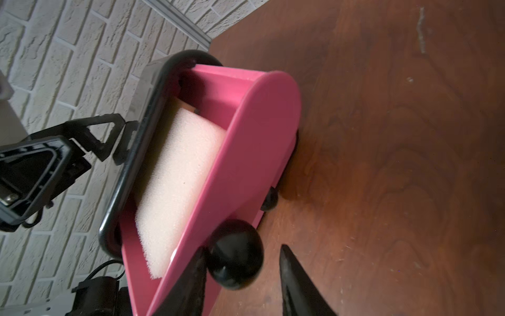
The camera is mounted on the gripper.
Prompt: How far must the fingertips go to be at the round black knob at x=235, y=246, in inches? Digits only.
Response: 0.6

